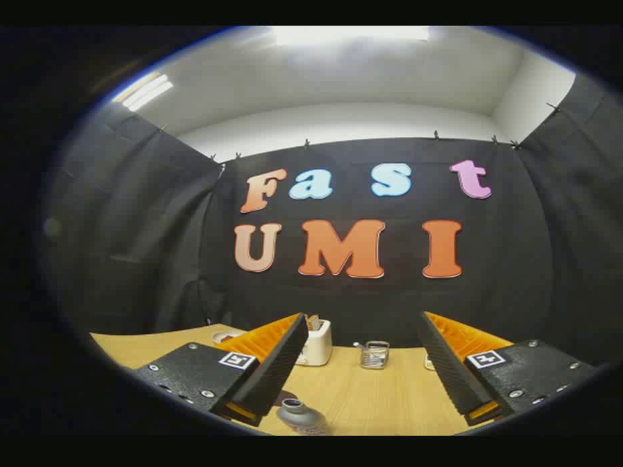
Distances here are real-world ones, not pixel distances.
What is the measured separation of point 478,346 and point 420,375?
1.959 feet

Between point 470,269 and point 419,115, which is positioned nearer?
point 470,269

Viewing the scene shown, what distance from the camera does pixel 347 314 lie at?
0.796 m

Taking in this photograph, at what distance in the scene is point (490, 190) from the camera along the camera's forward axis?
0.681 m

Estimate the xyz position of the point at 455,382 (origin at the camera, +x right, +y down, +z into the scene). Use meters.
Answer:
(0.053, 0.071, 0.054)

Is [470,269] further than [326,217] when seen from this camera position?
No

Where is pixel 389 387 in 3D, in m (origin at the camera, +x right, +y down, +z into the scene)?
(0.179, 0.473, 0.417)

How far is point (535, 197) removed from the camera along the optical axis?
0.558m

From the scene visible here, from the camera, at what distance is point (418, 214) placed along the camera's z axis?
2.543 feet

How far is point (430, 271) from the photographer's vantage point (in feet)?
2.355

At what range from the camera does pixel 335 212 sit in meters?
0.896

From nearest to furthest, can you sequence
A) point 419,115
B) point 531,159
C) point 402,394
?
point 402,394, point 531,159, point 419,115

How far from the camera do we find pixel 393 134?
131.9cm

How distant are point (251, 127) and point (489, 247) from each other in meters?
1.864

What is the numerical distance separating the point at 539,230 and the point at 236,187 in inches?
58.54

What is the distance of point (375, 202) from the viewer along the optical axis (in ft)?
2.774

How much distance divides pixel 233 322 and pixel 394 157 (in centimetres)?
118.1

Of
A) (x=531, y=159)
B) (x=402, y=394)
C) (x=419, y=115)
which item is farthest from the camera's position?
(x=419, y=115)

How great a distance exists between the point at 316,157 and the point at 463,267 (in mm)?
847

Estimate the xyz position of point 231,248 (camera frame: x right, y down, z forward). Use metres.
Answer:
(-0.410, 0.081, 1.067)

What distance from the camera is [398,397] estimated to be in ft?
1.188

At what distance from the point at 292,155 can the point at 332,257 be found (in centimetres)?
62.5

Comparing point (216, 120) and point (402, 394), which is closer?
point (402, 394)
